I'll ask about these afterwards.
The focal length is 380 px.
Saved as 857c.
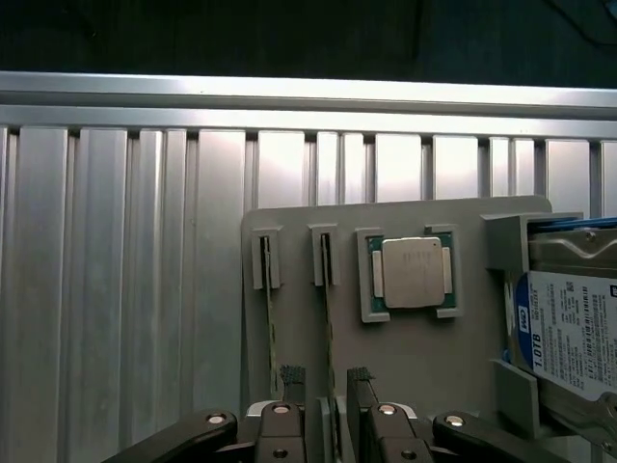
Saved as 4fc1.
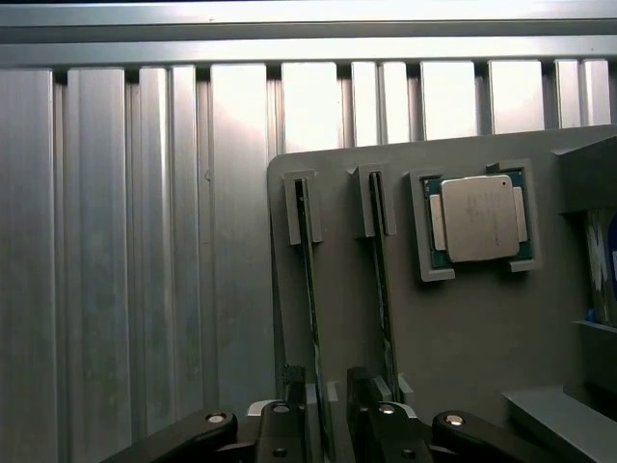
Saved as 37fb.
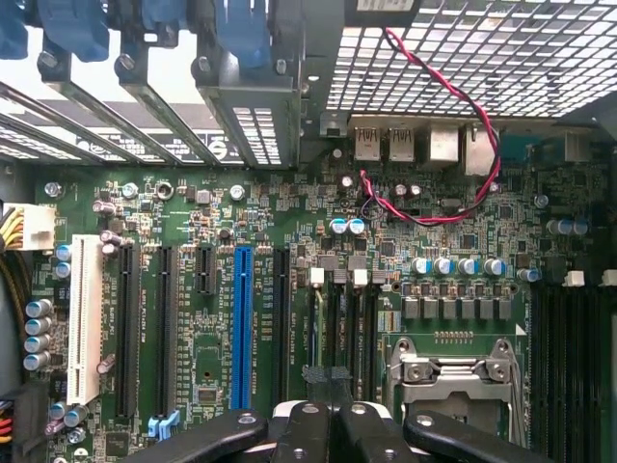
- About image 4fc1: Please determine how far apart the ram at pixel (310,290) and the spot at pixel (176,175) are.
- 9.9 centimetres
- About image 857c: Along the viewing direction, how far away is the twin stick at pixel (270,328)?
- 22.2 centimetres
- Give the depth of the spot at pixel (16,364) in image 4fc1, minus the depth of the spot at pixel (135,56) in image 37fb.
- 10.3 centimetres
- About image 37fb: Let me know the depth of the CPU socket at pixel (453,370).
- 20.6 centimetres
